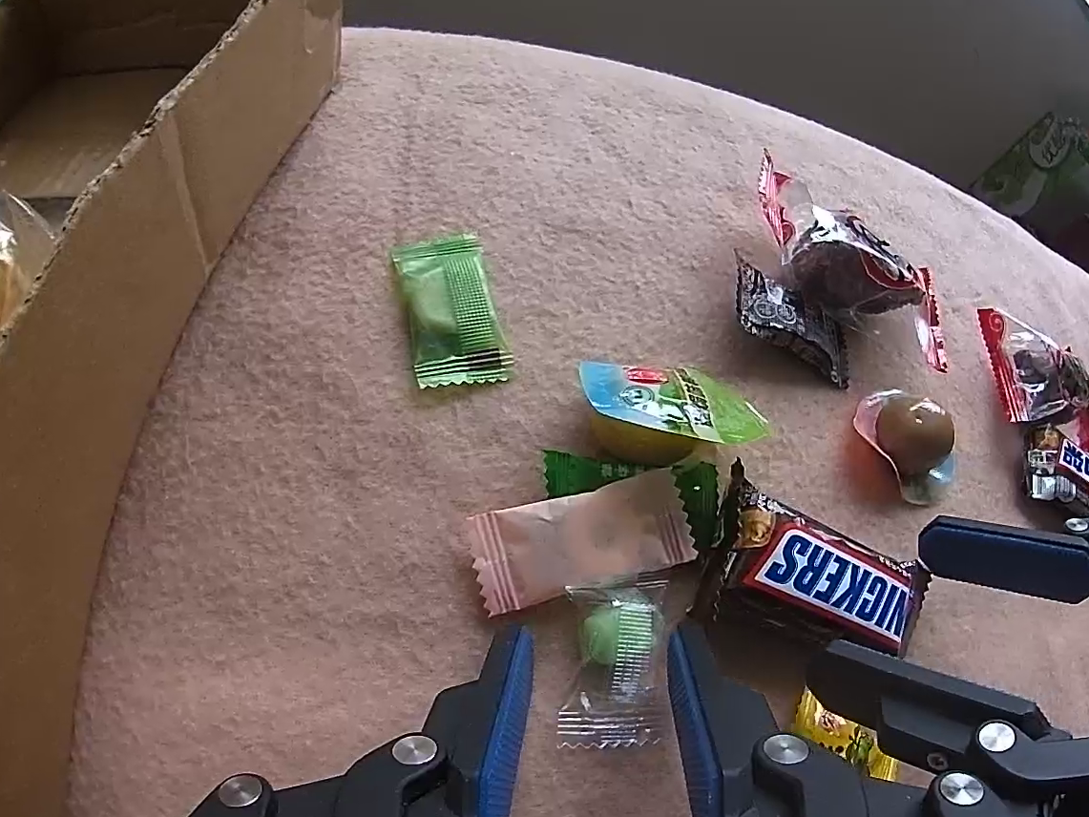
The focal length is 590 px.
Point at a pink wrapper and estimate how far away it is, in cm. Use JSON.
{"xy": [625, 527], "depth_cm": 12.9}
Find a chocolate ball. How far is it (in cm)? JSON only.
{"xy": [917, 432], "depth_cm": 16.3}
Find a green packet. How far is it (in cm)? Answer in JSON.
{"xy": [456, 328], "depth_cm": 13.7}
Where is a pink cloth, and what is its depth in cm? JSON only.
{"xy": [286, 600], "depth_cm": 11.0}
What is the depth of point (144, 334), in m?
0.095
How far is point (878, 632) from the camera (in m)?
0.131
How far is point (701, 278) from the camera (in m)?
0.172
